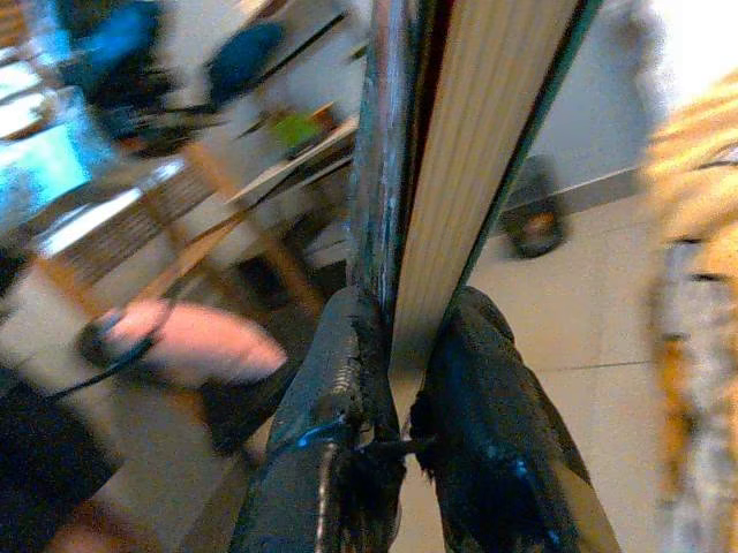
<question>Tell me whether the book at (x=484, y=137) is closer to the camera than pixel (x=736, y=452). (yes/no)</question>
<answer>yes</answer>
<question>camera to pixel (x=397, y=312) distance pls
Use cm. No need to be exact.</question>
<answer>7 centimetres</answer>
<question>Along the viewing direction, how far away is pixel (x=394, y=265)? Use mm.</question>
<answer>64 millimetres</answer>
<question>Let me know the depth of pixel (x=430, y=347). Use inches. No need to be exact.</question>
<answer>3 inches</answer>
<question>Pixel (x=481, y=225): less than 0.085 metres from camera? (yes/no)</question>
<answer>yes</answer>
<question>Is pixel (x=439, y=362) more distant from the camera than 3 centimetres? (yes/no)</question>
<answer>yes</answer>
